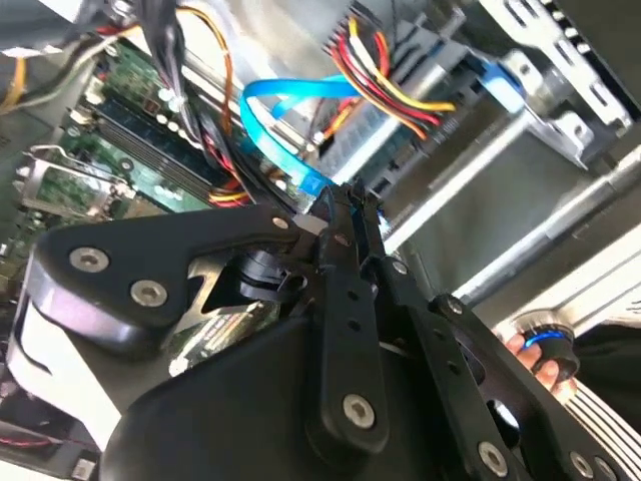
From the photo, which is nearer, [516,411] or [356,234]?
[516,411]

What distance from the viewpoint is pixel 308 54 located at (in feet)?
0.946

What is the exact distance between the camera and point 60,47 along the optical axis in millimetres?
204

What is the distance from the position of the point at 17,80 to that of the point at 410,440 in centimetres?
31.8

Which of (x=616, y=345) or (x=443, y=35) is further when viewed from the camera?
(x=616, y=345)

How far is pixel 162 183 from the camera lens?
32.4 cm

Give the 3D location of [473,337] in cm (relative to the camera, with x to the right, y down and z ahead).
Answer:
(4.2, 2.7, 10.7)

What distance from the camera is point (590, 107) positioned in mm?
152

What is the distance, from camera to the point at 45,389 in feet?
0.244

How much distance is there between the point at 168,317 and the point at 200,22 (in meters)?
0.265

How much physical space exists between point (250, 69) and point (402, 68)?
0.137 metres

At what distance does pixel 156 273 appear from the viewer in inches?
2.95

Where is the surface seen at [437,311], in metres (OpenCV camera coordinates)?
(0.034, 0.021, 0.113)

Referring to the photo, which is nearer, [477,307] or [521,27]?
[521,27]

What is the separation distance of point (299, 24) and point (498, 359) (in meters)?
0.260

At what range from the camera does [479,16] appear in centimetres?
15.9

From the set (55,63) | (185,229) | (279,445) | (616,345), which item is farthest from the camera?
(616,345)

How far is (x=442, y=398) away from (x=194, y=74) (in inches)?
11.31

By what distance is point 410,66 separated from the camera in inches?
7.59

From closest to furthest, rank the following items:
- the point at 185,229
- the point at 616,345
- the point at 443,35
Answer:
1. the point at 185,229
2. the point at 443,35
3. the point at 616,345

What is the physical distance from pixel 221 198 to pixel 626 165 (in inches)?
8.38

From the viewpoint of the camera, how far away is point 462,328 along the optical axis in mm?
108

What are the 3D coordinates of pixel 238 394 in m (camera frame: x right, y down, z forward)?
(-0.013, 0.025, 0.063)
